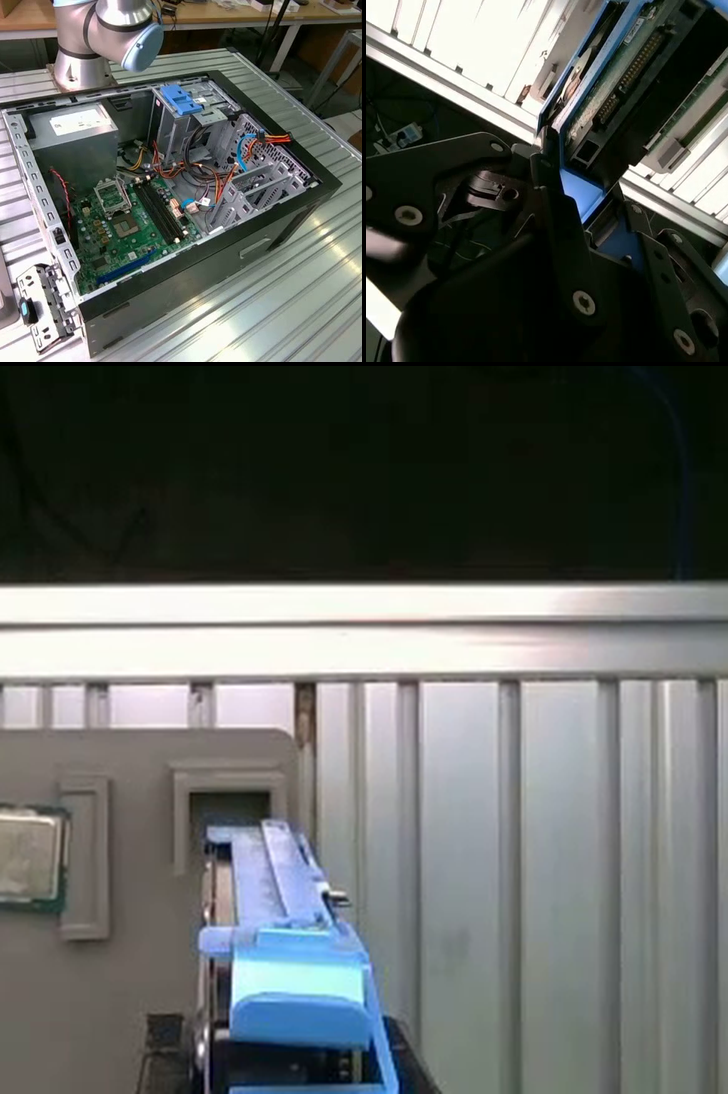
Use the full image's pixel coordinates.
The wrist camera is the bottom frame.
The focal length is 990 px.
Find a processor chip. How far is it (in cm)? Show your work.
Position in the image: (18, 858)
Edge pixels: (13, 907), (18, 805)
Size in pixels = √((18 − 13)² + (907 − 805)²) = 102 px
Real size ≈ 3.7 cm
Distance from the camera = focal length × real size / size in pixels = 990 × 3.7 / 102 = 35.9 cm
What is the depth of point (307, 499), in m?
1.214
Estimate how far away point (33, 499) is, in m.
1.194
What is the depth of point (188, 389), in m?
1.203
